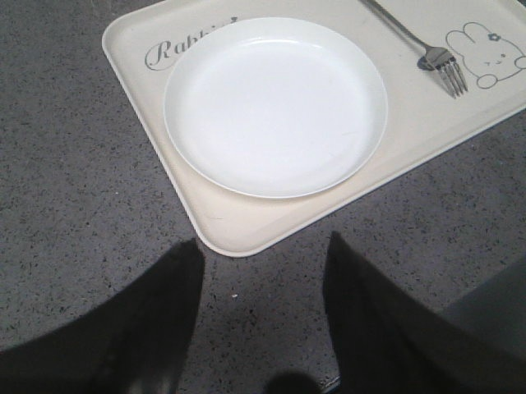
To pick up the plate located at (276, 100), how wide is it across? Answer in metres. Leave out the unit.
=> 0.185
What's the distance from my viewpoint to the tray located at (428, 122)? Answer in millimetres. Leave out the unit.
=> 347
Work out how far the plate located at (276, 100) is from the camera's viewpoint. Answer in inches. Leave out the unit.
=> 14.0
